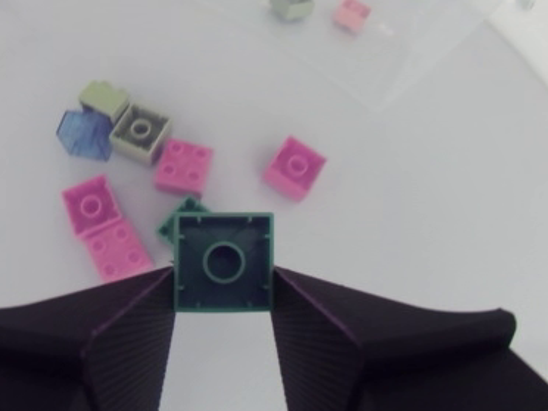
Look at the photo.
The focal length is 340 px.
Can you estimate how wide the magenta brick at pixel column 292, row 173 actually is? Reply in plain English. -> The magenta brick at pixel column 292, row 173 measures 3.0 centimetres across.
